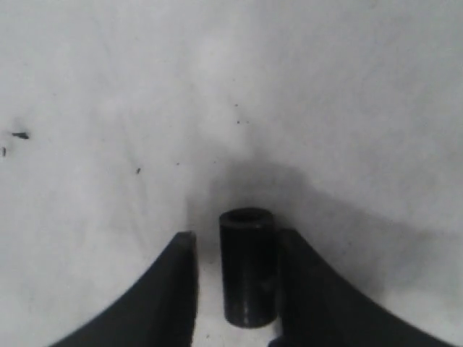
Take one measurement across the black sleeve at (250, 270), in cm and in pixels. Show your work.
Physical span: about 3.6 cm
Edges: (247, 207), (253, 328)
Apparent span = sqrt((253 - 247)^2 + (328 - 207)^2) = 121 px
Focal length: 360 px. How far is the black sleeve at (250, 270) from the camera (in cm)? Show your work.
Depth = focal length * physical span / apparent span = 360 * 3.6 / 121 = 10.7 cm
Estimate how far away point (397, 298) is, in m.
0.121
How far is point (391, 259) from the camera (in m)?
0.120
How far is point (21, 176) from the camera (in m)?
0.141
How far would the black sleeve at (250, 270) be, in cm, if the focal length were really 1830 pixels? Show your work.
Depth = focal length * physical span / apparent span = 1830 * 3.6 / 121 = 54.4 cm
